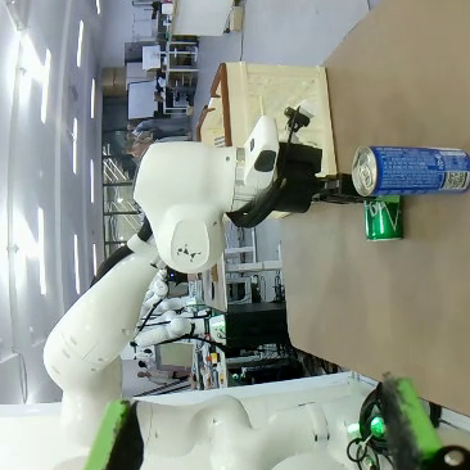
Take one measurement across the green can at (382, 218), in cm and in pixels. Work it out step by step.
Actual size ≈ 5.3 cm
Opposite edges: (364, 219), (401, 218)
Size in the image = √((401 - 364)² + (219 - 218)²) = 37 px
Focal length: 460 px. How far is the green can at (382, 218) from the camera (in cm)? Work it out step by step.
Distance = focal length · actual size / size in the image = 460 · 5.3 / 37 = 65.9 cm
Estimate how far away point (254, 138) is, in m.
0.56
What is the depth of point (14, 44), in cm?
347.9
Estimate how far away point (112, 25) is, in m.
5.08
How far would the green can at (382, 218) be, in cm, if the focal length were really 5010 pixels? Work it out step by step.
Distance = focal length · actual size / size in the image = 5010 · 5.3 / 37 = 717.6 cm
